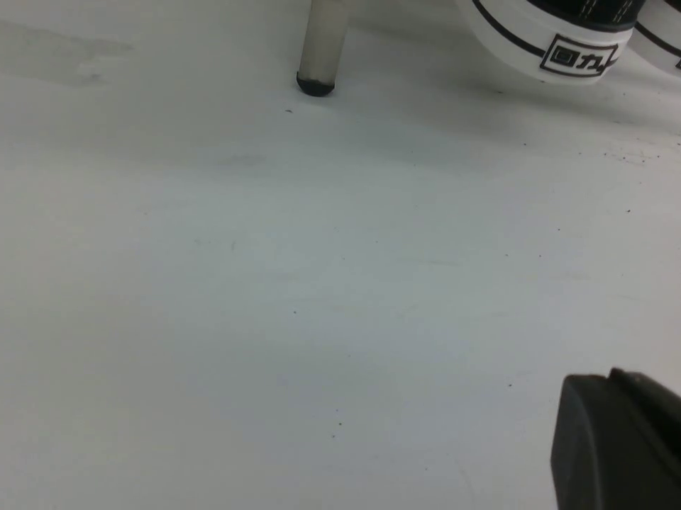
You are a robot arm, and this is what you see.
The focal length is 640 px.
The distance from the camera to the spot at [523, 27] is 26 centimetres.
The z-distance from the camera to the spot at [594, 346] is 27 centimetres.
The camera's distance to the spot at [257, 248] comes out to 27 centimetres.
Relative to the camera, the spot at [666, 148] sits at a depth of 40 centimetres.
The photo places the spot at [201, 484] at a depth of 19 centimetres.
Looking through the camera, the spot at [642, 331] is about 28 centimetres away.
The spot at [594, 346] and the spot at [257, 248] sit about 15 centimetres from each other.
